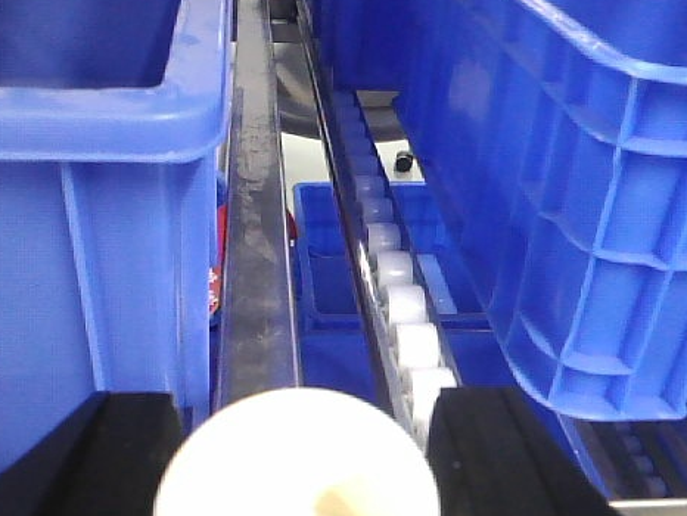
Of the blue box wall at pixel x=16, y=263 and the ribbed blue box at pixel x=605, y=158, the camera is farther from the ribbed blue box.
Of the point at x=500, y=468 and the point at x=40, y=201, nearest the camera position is the point at x=500, y=468.
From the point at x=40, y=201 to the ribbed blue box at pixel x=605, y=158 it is 21.1 cm.
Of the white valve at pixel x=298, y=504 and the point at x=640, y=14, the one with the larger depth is the point at x=640, y=14.
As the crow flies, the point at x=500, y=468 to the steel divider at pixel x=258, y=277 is 31.3 cm.
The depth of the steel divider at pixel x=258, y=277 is 39.7 cm.
